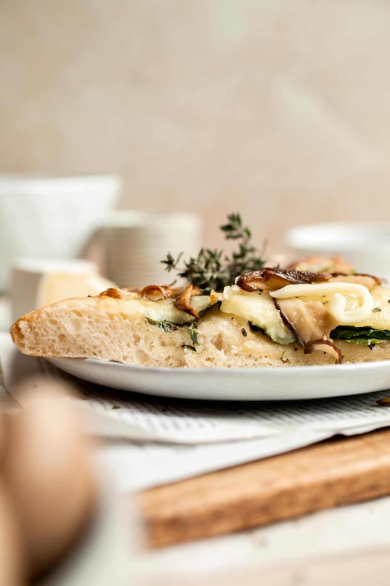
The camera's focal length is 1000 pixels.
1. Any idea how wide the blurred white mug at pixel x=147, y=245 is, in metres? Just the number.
0.068
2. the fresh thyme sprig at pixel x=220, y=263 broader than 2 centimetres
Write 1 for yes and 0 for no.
1
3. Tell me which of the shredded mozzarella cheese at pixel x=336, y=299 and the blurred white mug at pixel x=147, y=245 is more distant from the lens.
blurred white mug
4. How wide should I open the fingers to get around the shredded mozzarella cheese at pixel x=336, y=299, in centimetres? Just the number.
1.2
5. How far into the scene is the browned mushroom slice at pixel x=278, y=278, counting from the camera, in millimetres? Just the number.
410
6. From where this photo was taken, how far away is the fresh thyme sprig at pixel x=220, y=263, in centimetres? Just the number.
46.8
